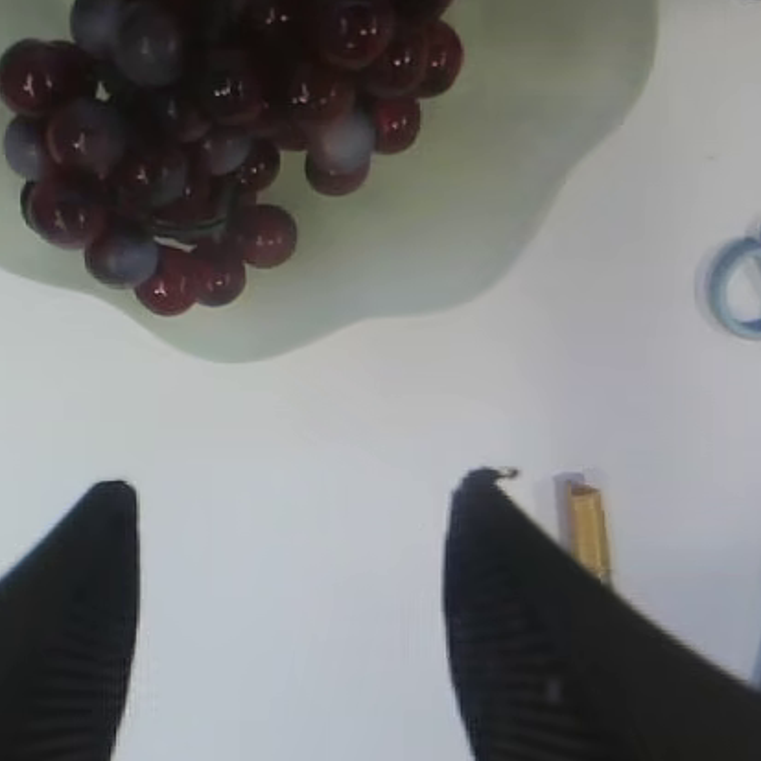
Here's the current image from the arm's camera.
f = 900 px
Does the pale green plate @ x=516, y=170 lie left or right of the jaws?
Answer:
right
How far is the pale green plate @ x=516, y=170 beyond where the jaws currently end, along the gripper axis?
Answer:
around 16 cm
